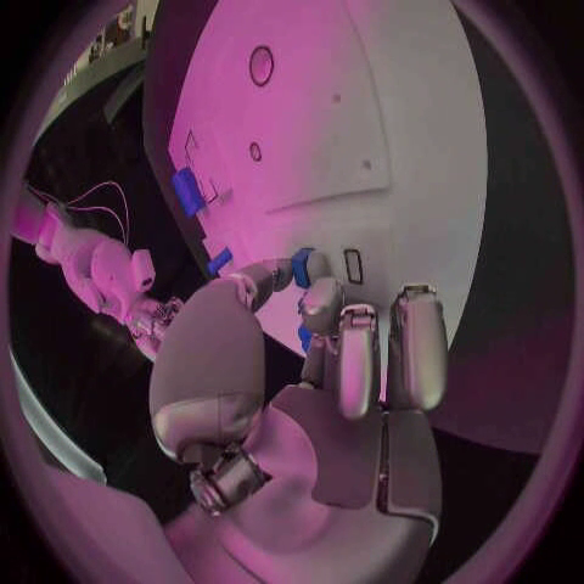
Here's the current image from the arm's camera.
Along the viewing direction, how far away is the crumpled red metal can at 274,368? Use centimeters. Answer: No crumpled red metal can in this image.
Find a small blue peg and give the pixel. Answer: 302,267
